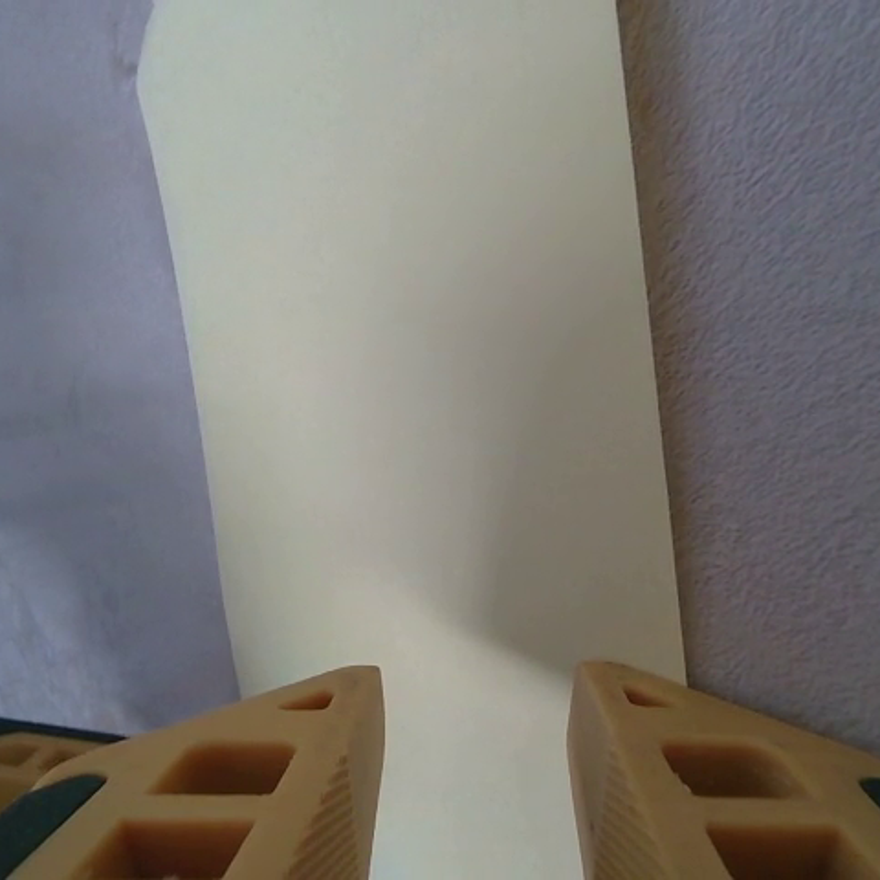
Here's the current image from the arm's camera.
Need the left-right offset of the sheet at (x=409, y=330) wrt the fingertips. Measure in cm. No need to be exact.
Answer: left: 1 centimeter
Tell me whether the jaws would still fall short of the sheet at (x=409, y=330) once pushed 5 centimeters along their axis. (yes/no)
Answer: no
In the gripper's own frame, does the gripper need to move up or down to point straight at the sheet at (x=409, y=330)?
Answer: up
